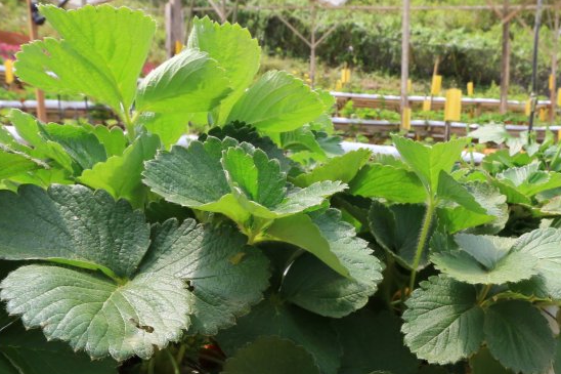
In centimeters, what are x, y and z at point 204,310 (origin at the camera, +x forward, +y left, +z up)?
(27, 4, -6)

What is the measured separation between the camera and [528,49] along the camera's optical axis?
554 inches

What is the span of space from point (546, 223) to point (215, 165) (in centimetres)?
30

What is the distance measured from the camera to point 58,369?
283 millimetres

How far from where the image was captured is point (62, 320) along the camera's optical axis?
0.24 meters

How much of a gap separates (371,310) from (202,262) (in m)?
0.16

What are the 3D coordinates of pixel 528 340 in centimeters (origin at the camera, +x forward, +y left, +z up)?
(33, -15, -9)

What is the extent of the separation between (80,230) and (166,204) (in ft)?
0.20

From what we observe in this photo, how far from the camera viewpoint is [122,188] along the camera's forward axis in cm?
33

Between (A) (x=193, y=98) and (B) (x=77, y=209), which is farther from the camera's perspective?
(A) (x=193, y=98)

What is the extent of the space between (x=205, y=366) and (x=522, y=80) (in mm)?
16444

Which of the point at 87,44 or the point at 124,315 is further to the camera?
the point at 87,44

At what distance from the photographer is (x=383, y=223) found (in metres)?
0.39

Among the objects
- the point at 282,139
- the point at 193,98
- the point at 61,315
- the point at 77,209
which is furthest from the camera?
the point at 282,139

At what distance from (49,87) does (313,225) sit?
0.67ft

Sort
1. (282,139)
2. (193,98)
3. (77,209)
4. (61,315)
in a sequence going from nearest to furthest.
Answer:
1. (61,315)
2. (77,209)
3. (193,98)
4. (282,139)

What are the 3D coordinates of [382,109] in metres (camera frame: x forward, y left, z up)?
(6.87, -1.23, 0.91)

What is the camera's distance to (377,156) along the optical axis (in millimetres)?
462

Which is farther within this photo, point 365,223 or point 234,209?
point 365,223

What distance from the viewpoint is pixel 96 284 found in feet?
0.88

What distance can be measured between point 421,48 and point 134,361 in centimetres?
1497

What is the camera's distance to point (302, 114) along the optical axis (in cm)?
41

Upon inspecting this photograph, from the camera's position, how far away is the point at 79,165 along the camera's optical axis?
0.38 metres
